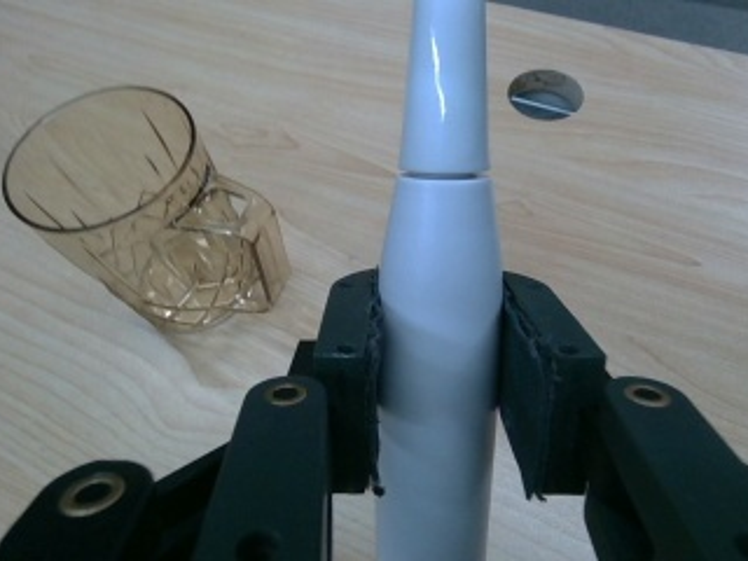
[request] Determine whether the mug is narrower than 0.033 m. Reply YES or NO.
[reply] NO
[request] The mug or the toothbrush, farther from camera? Answer in a sentence.
[reply] Between the mug and the toothbrush, the object deeper in the scene is the mug.
